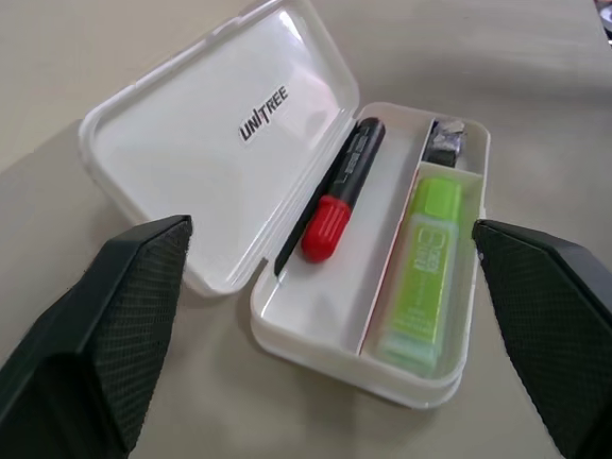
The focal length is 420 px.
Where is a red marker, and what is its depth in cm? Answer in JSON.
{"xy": [339, 204], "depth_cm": 21.7}
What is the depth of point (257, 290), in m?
0.179
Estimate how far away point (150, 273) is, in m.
0.076
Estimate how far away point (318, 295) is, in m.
0.192
